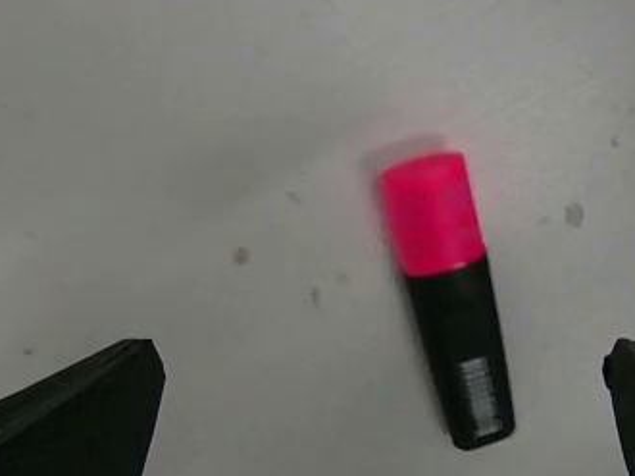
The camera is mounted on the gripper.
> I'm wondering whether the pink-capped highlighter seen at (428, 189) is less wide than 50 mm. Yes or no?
yes
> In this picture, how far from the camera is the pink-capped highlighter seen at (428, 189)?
~9 in
